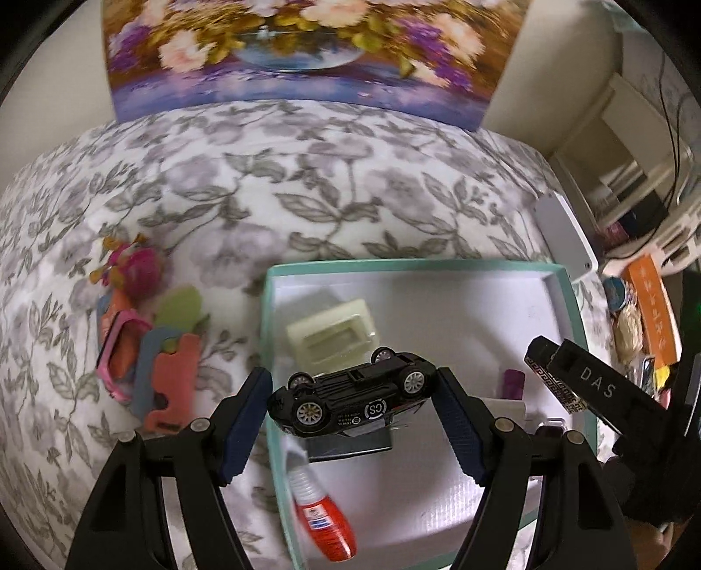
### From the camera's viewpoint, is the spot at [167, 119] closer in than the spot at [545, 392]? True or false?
False

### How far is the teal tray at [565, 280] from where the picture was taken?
~0.219 m

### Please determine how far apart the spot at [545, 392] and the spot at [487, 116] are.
~0.446 m

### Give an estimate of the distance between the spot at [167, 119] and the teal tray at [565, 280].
~0.544 m

